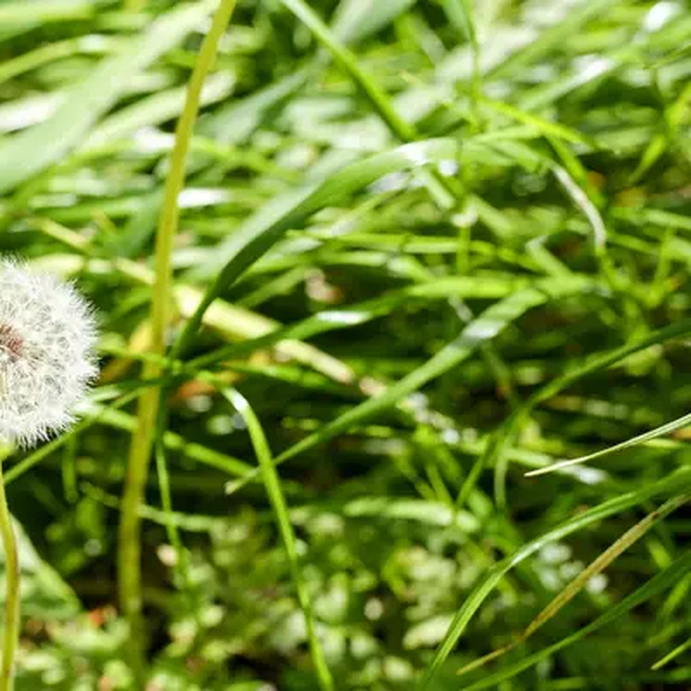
Prompt: What's the distance to the curved grass blade at x=439, y=360 from the camera position? A rough figure will do.
Response: approx. 41 cm

Prompt: i need the depth for the spot at pixel x=35, y=310
A rough figure will do.
Response: approx. 36 cm

Prompt: Tell me the distance between the camera and the spot at pixel x=503, y=197. A rough figure will do.
Response: approx. 56 cm

Prompt: Does the gap between the lens and the spot at pixel x=106, y=462 exceed 100 cm?
Response: nope

